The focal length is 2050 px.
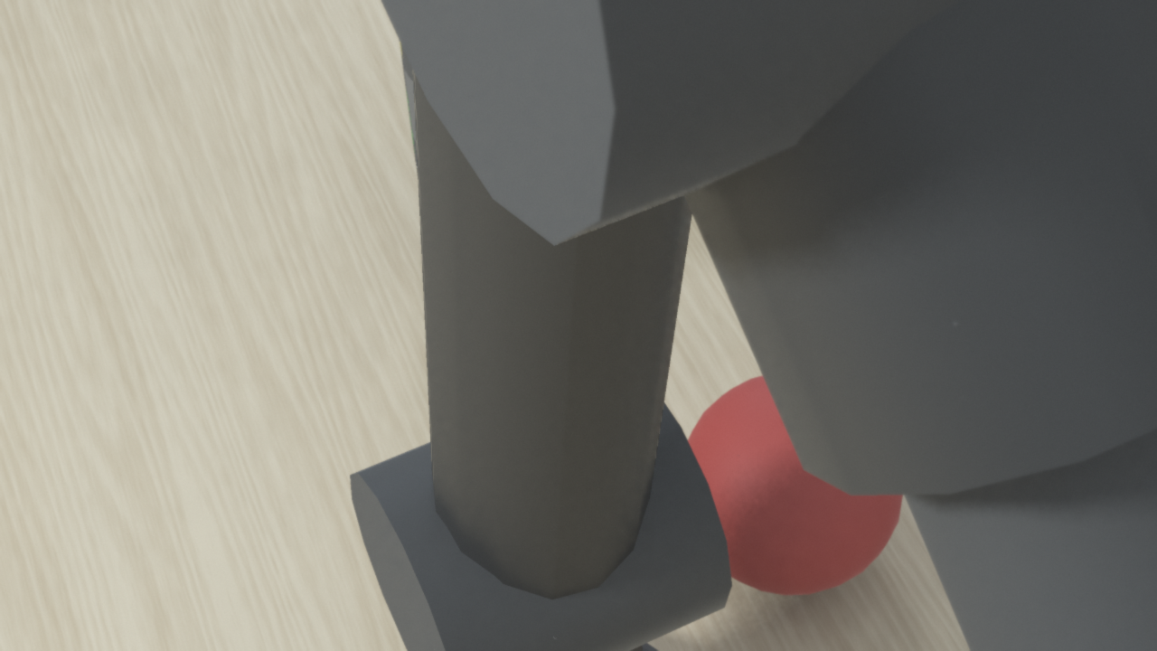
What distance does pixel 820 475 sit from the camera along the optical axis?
0.704 ft

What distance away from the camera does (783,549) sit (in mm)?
700

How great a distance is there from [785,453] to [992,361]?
1.678 feet

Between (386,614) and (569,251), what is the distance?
36.8 centimetres

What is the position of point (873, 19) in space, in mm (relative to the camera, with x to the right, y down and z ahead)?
(25, -26, 176)

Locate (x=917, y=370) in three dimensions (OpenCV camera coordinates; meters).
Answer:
(0.032, 0.004, 0.193)

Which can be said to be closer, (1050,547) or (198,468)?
(1050,547)

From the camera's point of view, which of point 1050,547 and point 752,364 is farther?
point 752,364

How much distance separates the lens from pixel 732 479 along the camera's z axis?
702mm

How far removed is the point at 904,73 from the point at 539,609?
1.239ft

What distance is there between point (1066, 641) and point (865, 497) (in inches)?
19.51

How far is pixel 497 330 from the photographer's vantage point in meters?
0.436

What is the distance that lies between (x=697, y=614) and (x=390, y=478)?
0.097 m

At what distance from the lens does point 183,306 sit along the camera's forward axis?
0.847m

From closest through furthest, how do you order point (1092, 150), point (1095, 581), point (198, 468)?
point (1092, 150) < point (1095, 581) < point (198, 468)

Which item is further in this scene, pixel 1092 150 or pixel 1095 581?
pixel 1095 581

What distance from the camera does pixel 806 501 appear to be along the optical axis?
2.279 ft

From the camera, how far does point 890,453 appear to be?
0.200 metres

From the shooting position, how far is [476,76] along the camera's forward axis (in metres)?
0.203

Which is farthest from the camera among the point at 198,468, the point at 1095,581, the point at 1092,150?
the point at 198,468

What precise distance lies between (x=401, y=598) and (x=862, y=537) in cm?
19.7

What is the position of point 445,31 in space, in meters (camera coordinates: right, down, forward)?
(-0.014, -0.030, 0.208)

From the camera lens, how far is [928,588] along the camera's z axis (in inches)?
29.41
